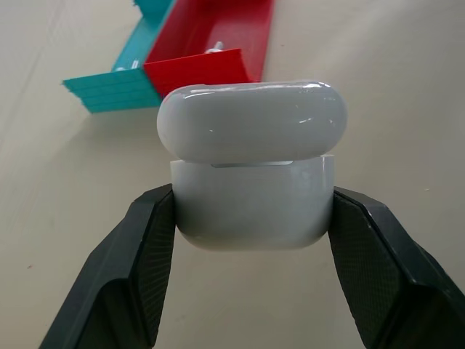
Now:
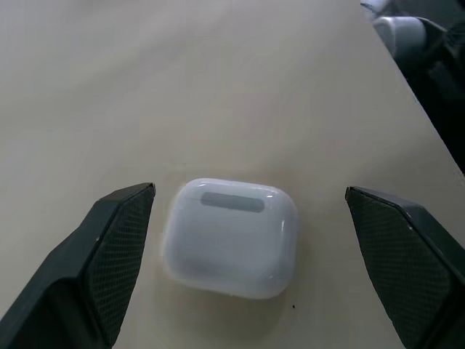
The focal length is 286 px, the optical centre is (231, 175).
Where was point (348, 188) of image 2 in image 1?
on the gripper
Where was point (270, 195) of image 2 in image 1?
moved
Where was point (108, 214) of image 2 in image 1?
on the gripper
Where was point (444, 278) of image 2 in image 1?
on the gripper
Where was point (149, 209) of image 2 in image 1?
on the gripper
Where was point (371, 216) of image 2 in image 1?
on the gripper
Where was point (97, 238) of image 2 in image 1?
on the gripper
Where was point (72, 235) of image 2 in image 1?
on the gripper
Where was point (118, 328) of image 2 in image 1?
on the gripper
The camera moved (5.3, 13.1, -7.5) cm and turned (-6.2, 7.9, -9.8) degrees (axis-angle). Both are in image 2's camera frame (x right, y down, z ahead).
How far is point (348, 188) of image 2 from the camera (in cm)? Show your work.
Same point in image 1: it moves with the camera, so can't triangulate
Estimated depth ~ 10.2 cm
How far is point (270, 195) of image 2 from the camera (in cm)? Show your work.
Same point in image 1: it moved, so can't triangulate
Estimated depth ~ 12.8 cm
